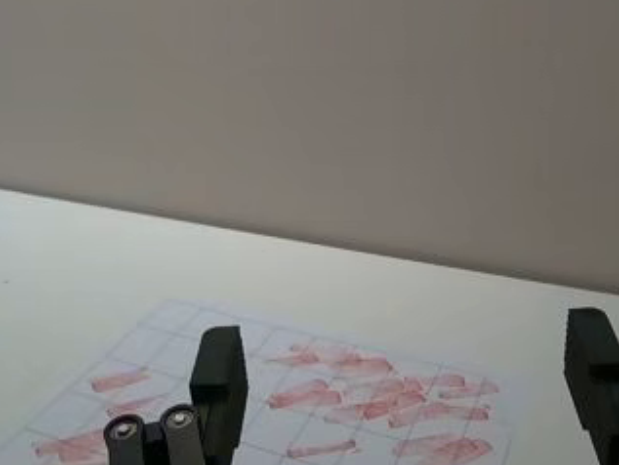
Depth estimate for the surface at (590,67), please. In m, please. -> I'd say 0.545 m.
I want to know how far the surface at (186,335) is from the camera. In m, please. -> The camera is 0.594 m from the surface at (186,335).
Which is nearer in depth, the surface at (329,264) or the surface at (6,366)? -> Pretty sure it's the surface at (6,366).
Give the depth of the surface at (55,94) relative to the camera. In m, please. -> About 0.740 m from the camera.
